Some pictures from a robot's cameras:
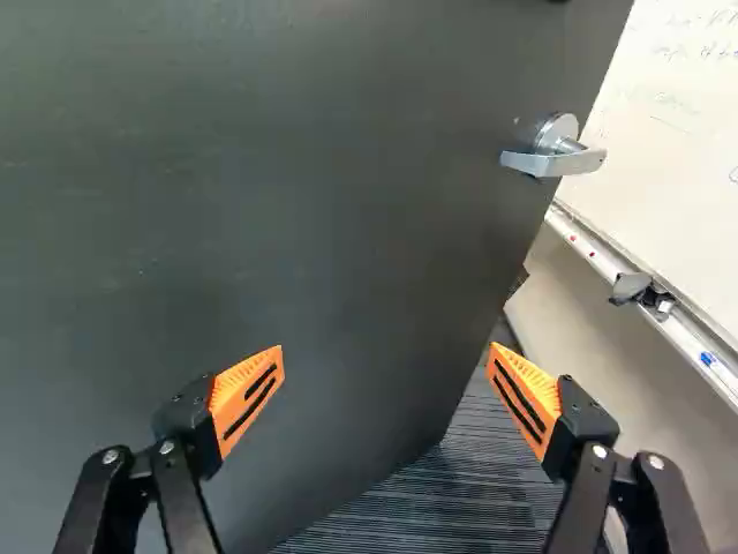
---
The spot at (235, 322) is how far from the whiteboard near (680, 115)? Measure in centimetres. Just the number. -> 109.0
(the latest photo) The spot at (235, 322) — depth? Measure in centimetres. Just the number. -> 31.0
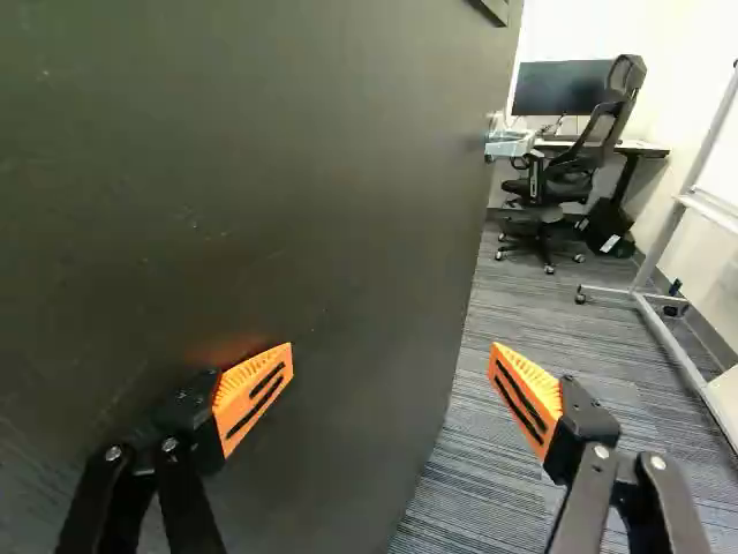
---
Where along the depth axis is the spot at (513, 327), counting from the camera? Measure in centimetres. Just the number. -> 153.9
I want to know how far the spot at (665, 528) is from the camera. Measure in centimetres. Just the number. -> 7.7
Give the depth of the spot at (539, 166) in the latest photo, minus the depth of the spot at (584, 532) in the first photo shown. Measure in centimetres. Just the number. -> 166.6
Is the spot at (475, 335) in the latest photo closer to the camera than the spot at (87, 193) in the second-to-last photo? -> No
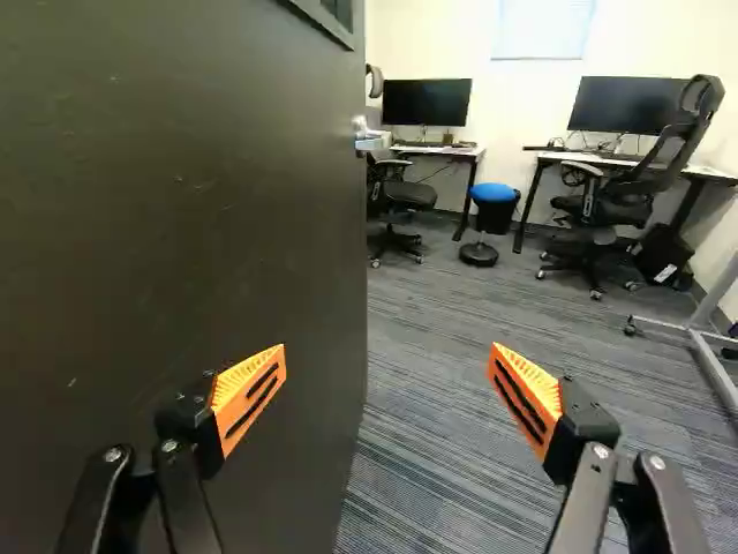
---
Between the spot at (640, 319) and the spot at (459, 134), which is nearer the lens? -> spot at (640, 319)
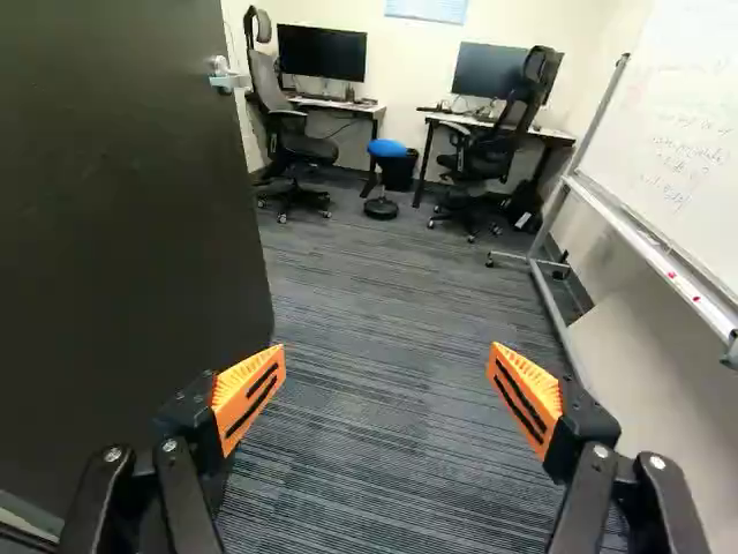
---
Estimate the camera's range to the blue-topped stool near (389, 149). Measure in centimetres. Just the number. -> 211.2
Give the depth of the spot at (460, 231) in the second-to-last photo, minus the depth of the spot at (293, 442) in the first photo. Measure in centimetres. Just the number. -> 222.3
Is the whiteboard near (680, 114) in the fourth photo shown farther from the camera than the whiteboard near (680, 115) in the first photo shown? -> Yes
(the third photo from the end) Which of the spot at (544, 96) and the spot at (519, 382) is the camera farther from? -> spot at (544, 96)
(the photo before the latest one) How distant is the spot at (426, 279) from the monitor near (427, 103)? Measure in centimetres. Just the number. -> 166.2
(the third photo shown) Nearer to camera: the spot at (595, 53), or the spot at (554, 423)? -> spot at (554, 423)
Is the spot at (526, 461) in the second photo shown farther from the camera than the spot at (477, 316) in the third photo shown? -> No
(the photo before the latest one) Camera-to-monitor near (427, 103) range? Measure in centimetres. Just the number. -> 246.3
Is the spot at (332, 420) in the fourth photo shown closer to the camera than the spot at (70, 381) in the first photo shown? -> No
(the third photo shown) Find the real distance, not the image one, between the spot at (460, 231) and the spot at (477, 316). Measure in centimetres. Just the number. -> 130.7
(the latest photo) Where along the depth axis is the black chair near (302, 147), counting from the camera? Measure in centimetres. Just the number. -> 204.2
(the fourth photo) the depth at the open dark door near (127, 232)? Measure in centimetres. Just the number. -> 42.9
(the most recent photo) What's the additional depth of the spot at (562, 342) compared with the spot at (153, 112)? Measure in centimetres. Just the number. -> 93.5
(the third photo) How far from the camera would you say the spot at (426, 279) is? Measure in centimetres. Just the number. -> 204.1
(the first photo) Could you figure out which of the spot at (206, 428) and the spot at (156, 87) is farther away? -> spot at (156, 87)
